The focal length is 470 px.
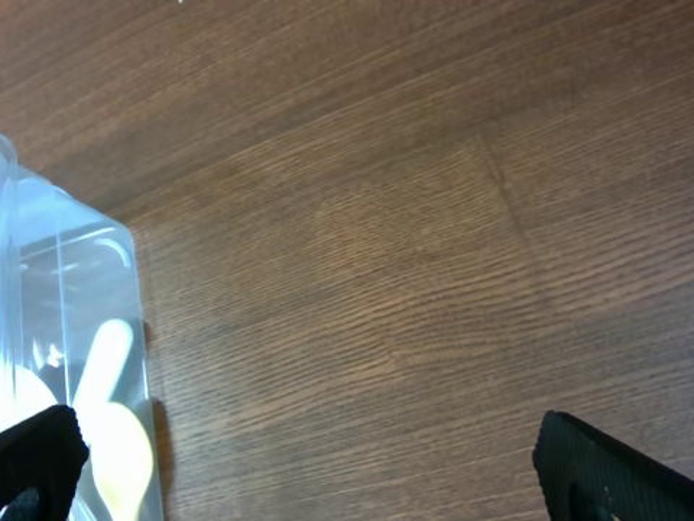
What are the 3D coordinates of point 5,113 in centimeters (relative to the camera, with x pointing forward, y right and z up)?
(32.1, -25.1, 10.8)

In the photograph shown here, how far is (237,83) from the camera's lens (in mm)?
281

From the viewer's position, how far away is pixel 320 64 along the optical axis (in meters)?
0.272

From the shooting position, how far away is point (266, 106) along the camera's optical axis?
27.3 centimetres

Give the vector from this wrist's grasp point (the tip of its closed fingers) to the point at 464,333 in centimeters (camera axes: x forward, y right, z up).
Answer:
(12.8, 6.2, 0.1)

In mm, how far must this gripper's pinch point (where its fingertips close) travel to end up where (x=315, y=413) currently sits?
140

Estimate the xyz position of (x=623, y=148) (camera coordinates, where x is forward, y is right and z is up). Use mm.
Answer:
(226, 127, 52)

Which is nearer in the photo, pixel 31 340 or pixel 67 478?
pixel 67 478

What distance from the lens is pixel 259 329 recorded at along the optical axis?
0.243 metres

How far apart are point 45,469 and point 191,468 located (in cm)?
17.2

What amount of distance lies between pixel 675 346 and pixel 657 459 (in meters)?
0.046

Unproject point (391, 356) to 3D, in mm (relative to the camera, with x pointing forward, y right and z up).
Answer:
(227, 20, -46)

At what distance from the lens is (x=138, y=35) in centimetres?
30.8

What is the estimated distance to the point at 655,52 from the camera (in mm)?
233

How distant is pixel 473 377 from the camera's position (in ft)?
0.714

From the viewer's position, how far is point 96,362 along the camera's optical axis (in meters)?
0.251

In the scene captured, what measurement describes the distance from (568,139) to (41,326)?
0.312 meters

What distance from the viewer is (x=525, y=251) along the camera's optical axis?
225mm

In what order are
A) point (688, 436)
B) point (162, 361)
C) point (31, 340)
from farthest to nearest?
point (31, 340), point (162, 361), point (688, 436)

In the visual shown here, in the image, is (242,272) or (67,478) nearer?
(67,478)

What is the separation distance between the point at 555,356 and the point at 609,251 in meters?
0.053

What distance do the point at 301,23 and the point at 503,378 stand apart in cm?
22.8

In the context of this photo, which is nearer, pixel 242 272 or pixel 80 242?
pixel 242 272

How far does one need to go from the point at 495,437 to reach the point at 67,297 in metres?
0.250

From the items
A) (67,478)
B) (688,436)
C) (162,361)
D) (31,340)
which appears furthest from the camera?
(31,340)

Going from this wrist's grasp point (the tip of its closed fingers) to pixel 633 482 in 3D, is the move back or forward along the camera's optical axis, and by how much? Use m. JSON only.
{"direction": "back", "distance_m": 0.023}

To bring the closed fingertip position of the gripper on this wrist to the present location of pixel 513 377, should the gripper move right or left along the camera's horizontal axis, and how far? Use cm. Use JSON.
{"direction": "right", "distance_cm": 8.2}
